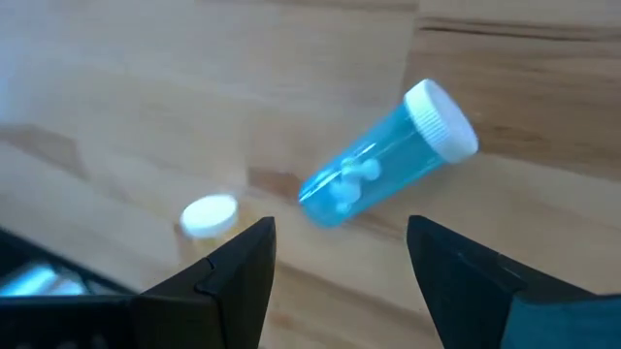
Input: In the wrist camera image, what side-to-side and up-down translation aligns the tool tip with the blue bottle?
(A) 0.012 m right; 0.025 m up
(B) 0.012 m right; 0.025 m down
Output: A
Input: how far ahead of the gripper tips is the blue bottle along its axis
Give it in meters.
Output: 0.006 m.
